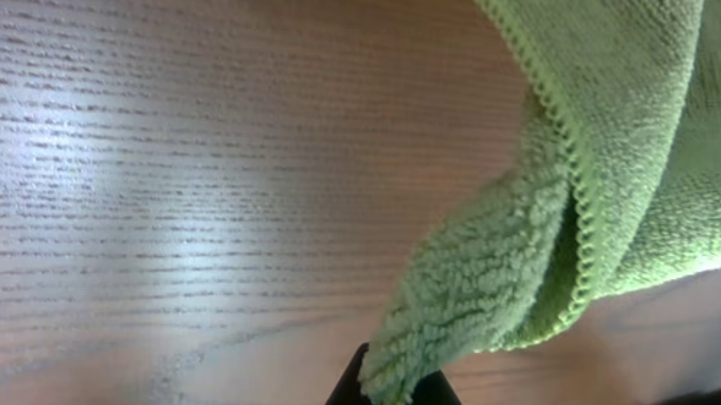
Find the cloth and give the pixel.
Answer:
(613,125)

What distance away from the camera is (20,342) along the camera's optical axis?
19.1 cm

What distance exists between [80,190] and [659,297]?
375 millimetres

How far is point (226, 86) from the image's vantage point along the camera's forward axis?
161 mm

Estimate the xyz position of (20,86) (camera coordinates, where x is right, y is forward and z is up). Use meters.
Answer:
(-0.100, 0.143, 0.035)

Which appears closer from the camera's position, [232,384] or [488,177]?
[488,177]

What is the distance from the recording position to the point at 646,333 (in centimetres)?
36.7

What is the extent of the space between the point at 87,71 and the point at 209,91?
35mm

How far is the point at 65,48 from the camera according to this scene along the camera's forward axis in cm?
14.1

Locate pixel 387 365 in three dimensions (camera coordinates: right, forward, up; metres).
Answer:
(0.004, 0.074, -0.026)

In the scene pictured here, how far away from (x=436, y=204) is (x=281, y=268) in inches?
3.02

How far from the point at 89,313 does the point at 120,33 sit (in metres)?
0.114

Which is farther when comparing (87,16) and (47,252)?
(47,252)

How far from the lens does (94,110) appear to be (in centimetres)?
15.3

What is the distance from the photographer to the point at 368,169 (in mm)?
198

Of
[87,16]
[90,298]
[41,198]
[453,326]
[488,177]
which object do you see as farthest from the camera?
[488,177]

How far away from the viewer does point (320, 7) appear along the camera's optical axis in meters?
0.157

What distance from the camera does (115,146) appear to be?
0.528ft
